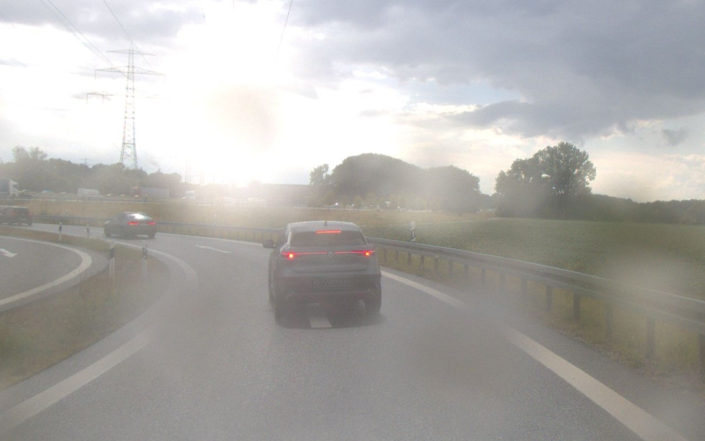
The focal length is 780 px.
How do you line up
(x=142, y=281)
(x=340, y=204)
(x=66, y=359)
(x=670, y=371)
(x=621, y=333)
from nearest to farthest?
(x=670, y=371), (x=66, y=359), (x=621, y=333), (x=340, y=204), (x=142, y=281)

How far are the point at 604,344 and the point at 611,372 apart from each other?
2028 millimetres

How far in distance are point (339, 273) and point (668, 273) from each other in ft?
79.0

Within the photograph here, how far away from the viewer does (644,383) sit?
6981mm

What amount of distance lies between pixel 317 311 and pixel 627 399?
19.8 feet

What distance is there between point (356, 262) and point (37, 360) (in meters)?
4.64

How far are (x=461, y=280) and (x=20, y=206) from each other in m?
46.8

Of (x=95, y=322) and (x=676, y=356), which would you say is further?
(x=95, y=322)

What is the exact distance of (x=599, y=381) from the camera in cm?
715

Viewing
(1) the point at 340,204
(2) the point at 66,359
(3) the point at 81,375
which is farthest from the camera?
(1) the point at 340,204

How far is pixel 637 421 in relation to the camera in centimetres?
583

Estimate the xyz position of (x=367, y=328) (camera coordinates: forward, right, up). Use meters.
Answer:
(11.81, 0.23, -1.57)

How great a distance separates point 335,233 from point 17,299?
7204 mm

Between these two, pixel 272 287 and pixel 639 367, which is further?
pixel 272 287

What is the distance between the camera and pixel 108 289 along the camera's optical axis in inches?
683

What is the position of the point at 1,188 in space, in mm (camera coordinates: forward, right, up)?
(56001, -24569, 2151)

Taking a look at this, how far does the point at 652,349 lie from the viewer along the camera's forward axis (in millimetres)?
8672

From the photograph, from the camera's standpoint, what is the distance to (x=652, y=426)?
563 cm

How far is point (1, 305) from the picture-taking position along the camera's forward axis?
1427 centimetres

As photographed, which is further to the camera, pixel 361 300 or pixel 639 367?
pixel 361 300

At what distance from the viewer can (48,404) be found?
7085 mm

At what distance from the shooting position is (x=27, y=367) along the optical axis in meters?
8.85

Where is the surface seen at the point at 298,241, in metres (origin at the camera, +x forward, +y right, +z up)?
(11.76, -0.81, -0.30)
